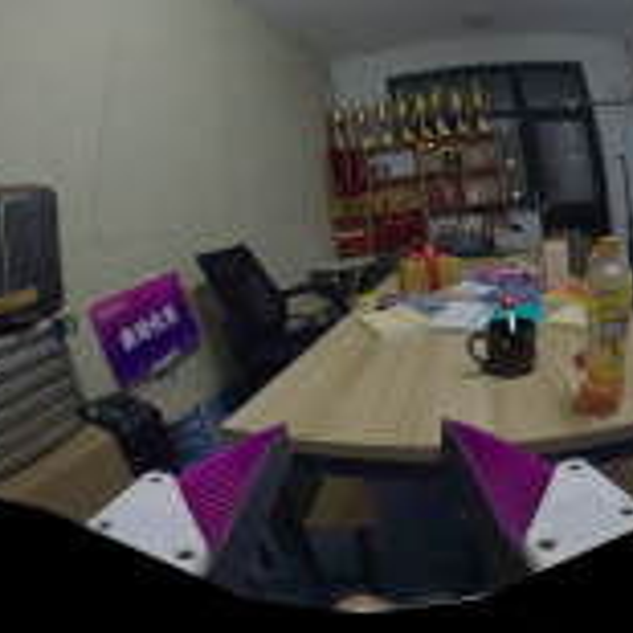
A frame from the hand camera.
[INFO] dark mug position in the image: (508, 345)
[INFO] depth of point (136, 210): 1.53 m
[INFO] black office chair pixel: (251, 308)
